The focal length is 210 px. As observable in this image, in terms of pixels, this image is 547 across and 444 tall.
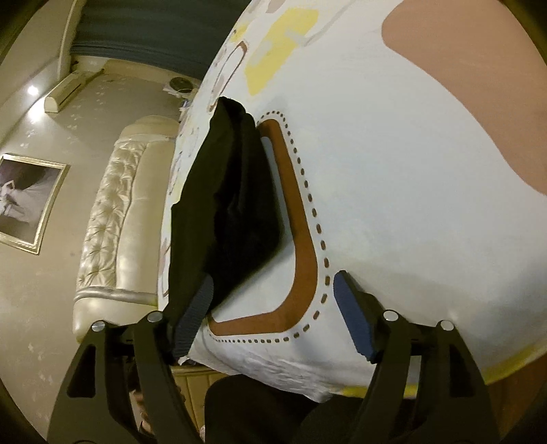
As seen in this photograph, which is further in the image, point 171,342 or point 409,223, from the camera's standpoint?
point 409,223

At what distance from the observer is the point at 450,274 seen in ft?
0.21

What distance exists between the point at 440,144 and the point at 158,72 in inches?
137.37

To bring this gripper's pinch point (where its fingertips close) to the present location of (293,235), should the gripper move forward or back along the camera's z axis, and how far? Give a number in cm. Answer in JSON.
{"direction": "forward", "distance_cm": 3.0}

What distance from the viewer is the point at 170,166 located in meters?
1.40

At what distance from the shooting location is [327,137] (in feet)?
0.47

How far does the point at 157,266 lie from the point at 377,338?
1227mm

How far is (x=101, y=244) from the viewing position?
38.15 inches

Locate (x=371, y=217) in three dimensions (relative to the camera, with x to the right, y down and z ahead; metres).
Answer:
(0.053, -0.002, 0.106)

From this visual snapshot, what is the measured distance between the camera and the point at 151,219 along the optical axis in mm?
1165

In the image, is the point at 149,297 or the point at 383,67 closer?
the point at 383,67

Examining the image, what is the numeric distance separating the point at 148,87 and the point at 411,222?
338.8 cm

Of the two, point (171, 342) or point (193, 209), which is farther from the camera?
point (193, 209)

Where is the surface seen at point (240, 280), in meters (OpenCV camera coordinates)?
(-0.034, 0.063, 0.212)

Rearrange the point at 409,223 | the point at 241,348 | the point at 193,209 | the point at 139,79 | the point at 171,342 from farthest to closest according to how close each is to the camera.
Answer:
the point at 139,79, the point at 193,209, the point at 241,348, the point at 409,223, the point at 171,342

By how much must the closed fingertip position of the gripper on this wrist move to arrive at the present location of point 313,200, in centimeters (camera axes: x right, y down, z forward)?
(2.7, -5.0, 1.8)

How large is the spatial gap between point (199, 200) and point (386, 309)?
0.702ft

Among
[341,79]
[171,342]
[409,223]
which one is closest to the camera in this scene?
[171,342]

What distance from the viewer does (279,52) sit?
9.48 inches

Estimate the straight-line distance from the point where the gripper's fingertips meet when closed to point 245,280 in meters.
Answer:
0.09

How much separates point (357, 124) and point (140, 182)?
1.52m

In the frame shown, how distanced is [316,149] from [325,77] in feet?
0.24

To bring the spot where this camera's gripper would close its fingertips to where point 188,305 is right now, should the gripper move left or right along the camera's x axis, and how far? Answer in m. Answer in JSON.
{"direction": "left", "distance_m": 0.039}

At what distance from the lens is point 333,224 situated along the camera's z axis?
0.13 m

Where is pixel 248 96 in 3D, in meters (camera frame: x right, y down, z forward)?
(-0.040, -0.202, 0.301)

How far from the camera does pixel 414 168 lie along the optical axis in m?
0.09

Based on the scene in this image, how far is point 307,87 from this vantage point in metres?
0.17
